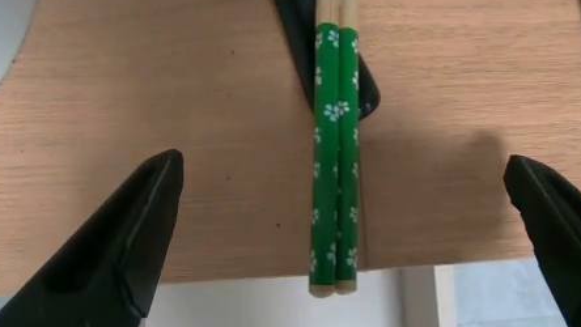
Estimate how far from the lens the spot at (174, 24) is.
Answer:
148 millimetres.
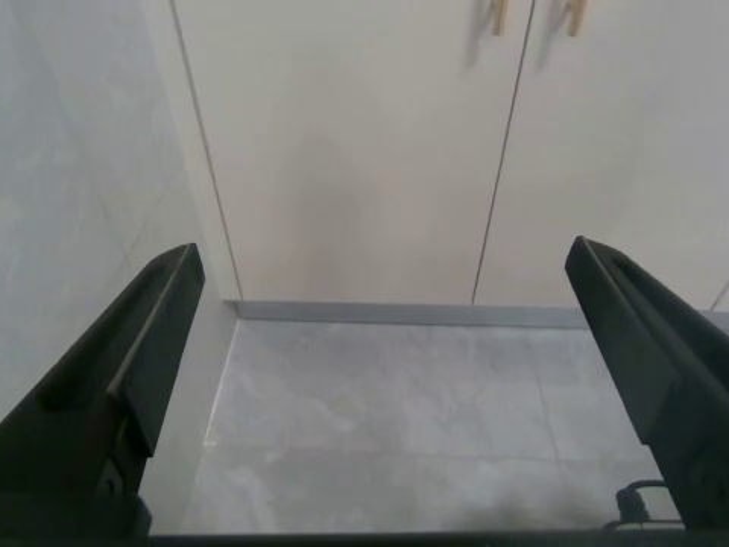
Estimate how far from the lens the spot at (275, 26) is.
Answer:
557 millimetres.
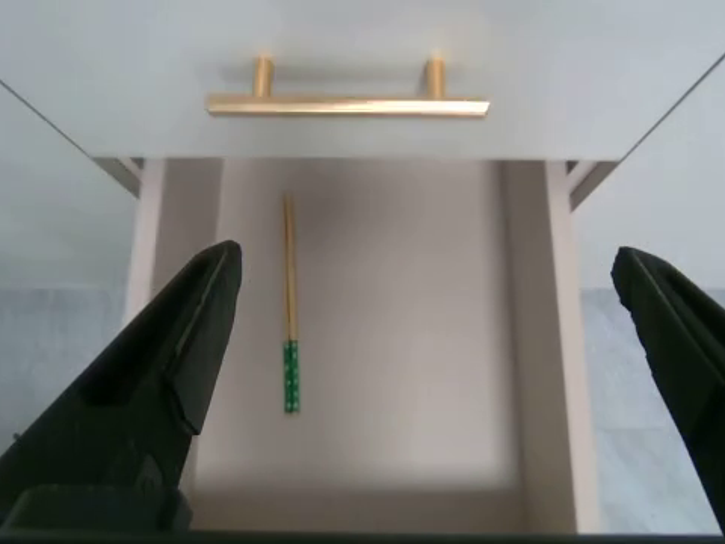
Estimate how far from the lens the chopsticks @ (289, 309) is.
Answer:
530 millimetres.
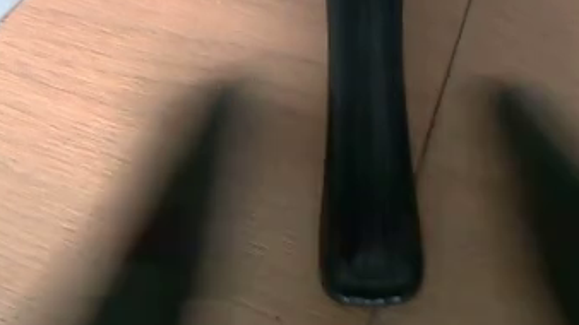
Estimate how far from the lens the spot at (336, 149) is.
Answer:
130 millimetres.
